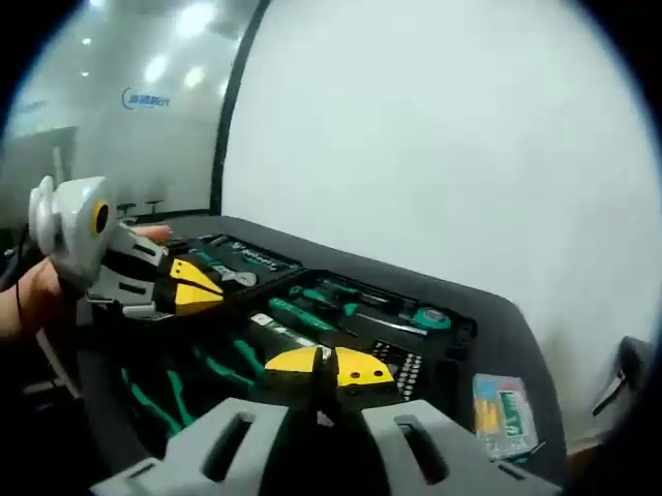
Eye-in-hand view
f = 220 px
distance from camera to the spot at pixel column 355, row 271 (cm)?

around 47.0 cm

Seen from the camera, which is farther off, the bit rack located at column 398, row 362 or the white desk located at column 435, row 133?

the white desk

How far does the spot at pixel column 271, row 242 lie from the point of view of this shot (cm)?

around 60.3 cm

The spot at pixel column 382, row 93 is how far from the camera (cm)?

around 51.0 cm

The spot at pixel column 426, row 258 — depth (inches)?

around 21.8 in

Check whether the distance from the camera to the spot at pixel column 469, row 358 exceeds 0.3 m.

nope

